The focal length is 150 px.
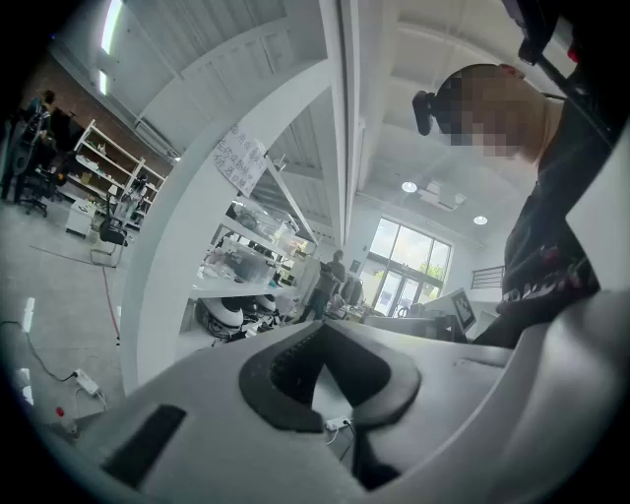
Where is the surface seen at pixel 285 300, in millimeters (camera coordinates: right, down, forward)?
(-465, 764, 2141)

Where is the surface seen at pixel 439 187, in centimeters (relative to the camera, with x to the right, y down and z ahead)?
(411.4, -210.3, 394.0)

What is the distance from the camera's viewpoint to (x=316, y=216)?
14.405ft

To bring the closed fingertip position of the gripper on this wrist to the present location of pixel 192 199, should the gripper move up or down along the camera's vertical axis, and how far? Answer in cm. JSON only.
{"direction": "up", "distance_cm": 23.4}

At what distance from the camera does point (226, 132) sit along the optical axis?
1.384 feet

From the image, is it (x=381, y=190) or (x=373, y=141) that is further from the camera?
(x=381, y=190)

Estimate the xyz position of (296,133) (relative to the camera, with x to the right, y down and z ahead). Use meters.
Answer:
(-0.275, -1.596, 1.716)

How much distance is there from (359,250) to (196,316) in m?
5.416

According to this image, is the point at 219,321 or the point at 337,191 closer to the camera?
the point at 219,321

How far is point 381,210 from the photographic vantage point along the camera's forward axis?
19.098 ft

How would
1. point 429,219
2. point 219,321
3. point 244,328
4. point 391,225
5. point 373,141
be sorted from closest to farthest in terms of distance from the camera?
point 219,321 < point 244,328 < point 373,141 < point 429,219 < point 391,225

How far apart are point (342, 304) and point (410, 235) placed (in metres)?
4.258

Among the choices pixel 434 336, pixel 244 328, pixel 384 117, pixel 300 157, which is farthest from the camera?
pixel 384 117

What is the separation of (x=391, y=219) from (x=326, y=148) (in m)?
5.044

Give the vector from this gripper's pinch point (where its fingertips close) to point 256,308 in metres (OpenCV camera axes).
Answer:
(-0.657, 0.577, 1.360)

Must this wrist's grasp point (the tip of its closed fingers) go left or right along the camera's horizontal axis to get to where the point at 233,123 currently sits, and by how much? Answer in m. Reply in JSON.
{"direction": "left", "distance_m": 0.328}

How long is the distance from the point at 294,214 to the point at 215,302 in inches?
43.68

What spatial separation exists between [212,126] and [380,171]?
5734 millimetres

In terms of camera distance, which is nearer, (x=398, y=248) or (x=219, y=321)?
(x=219, y=321)

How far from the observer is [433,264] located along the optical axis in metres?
5.060

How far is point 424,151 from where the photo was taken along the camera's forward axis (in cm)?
322.7

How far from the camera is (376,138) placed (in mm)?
3621

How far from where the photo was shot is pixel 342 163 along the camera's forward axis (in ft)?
6.479

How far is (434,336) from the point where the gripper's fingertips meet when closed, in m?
0.173

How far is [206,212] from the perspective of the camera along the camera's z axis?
0.500 m

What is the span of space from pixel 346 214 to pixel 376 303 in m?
3.615

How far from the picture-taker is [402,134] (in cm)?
315.2
